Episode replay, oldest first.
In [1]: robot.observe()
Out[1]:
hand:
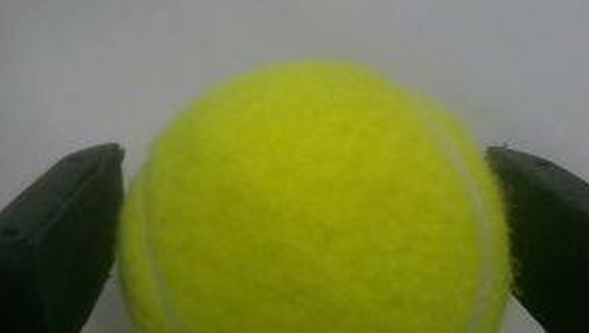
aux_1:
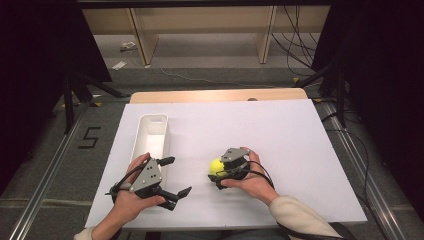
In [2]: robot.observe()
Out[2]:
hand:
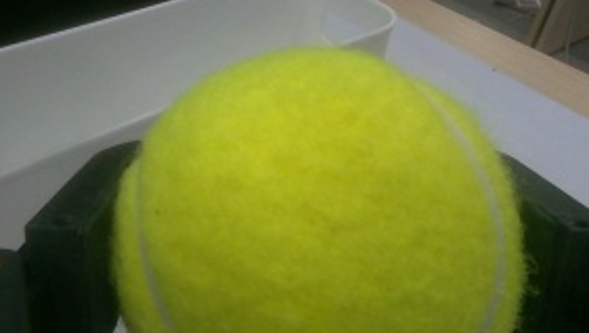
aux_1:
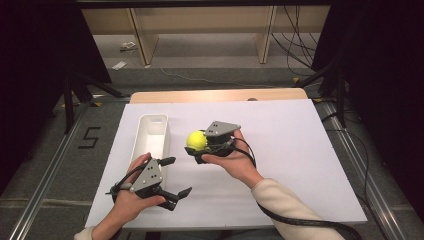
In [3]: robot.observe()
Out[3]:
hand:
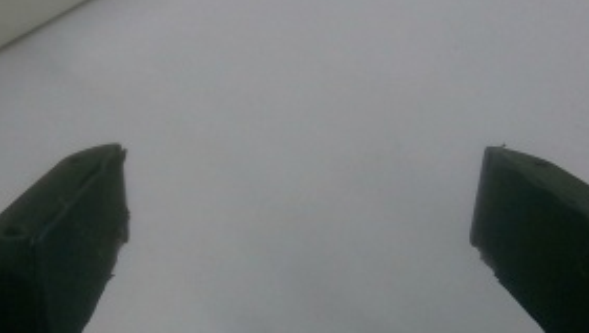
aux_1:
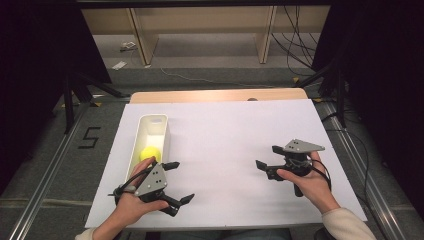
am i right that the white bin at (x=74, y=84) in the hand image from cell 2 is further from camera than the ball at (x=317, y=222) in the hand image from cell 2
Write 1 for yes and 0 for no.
1
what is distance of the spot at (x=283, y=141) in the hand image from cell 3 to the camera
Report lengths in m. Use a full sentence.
The spot at (x=283, y=141) in the hand image from cell 3 is at a depth of 0.255 meters.
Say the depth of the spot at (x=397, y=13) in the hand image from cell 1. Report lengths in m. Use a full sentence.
Along the camera's viewing axis, the spot at (x=397, y=13) in the hand image from cell 1 is 0.173 meters out.
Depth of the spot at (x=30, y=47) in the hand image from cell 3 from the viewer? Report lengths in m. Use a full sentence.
Measured from the camera, the spot at (x=30, y=47) in the hand image from cell 3 is 0.324 meters away.
